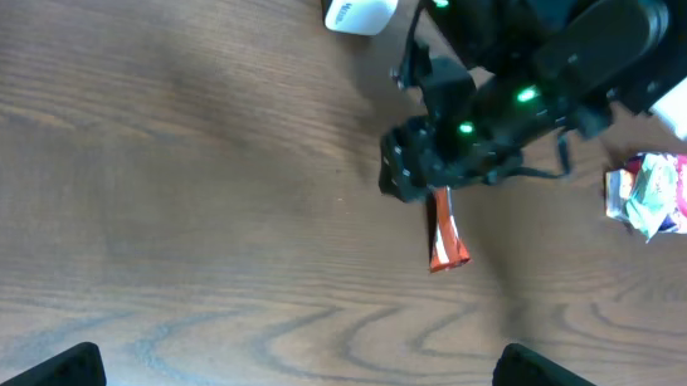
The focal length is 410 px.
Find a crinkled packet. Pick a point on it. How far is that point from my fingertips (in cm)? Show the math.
Where the fingertips would meet: at (295, 366), depth: about 9.5 cm
Crinkled packet: at (652, 187), depth: about 60.6 cm
Ahead = object depth - fingertip depth = 60.6 - 9.5 = 51.1 cm
Right of the fingertips: about 53.0 cm
Down from the fingertips: about -8.4 cm
Distance = sqrt(ahead^2 + right^2 + down^2) = sqrt(51.1^2 + 53.0^2 + (-8.4)^2) = 74.1 cm
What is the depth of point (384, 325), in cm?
47.7
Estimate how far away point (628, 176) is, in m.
0.635
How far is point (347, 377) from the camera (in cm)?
44.9
